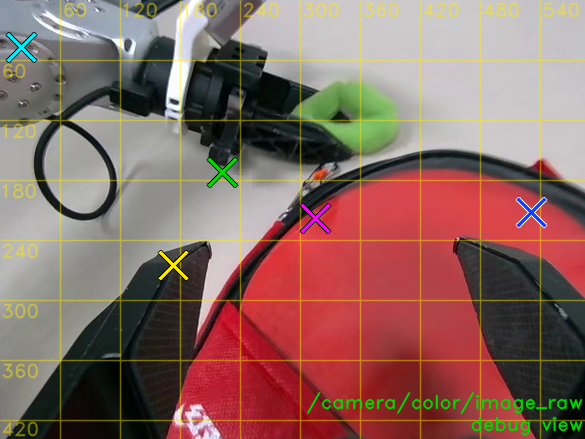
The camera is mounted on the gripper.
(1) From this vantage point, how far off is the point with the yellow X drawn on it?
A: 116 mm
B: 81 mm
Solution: B
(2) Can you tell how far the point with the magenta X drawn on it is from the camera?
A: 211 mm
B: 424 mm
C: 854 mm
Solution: A
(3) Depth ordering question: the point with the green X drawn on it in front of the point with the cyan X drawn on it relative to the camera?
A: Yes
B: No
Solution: B
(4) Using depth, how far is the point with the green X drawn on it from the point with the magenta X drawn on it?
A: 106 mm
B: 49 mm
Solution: A
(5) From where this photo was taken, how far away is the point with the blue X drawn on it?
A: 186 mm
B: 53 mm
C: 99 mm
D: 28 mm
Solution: A
